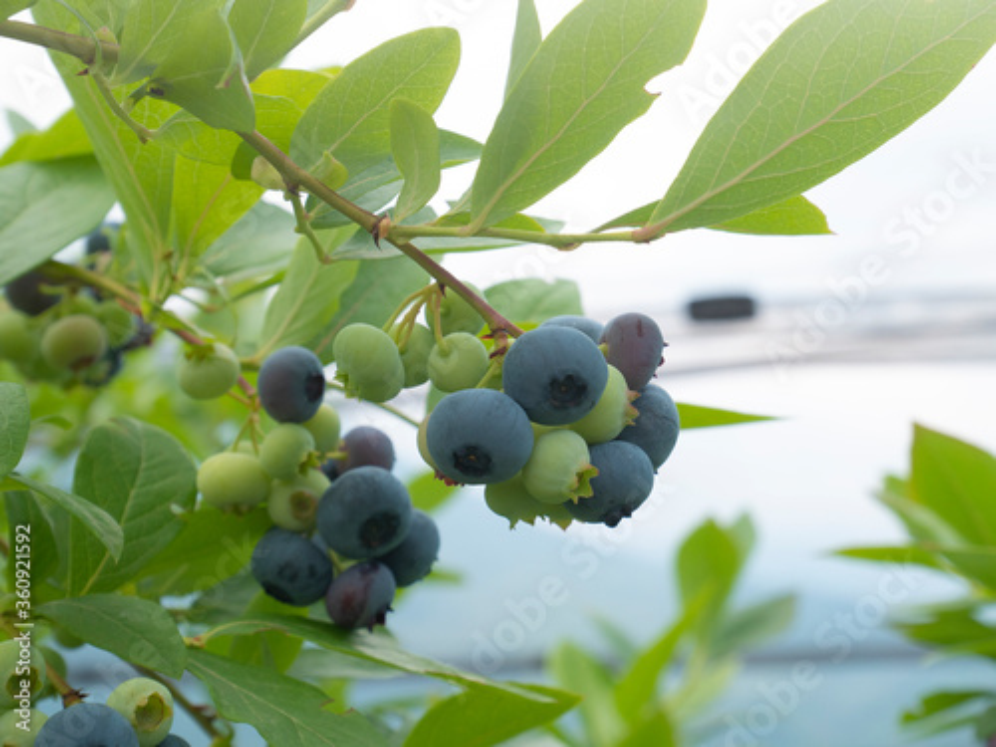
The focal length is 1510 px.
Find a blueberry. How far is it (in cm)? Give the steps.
Location: (479, 437)
Edges: (427, 435), (532, 439)
Size in pixels = √((532 − 427)² + (439 − 435)²) = 105 px
Actual size ≈ 1.5 cm
Depth = focal length × actual size / size in pixels = 1510 × 1.5 / 105 = 21.6 cm
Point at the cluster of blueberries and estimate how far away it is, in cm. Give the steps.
Location: (323, 500)
Edges: (259, 369), (383, 622)
Size in pixels = √((383 − 259)² + (622 − 369)²) = 282 px
Actual size ≈ 4.9 cm
Depth = focal length × actual size / size in pixels = 1510 × 4.9 / 282 = 26.2 cm
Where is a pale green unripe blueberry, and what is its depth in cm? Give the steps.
Location: (608, 411)
Edges: (588, 443), (624, 377)
Size in pixels = √((624 − 588)² + (443 − 377)²) = 75 px
Actual size ≈ 1.1 cm
Depth = focal length × actual size / size in pixels = 1510 × 1.1 / 75 = 22.1 cm
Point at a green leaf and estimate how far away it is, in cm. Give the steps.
Location: (128, 498)
Edges: (98, 590), (152, 427)
Size in pixels = √((152 − 98)² + (590 − 427)²) = 172 px
Actual size ≈ 3.0 cm
Depth = focal length × actual size / size in pixels = 1510 × 3.0 / 172 = 26.3 cm
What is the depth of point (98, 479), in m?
0.266
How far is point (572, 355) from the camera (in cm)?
20.9
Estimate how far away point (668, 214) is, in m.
0.224
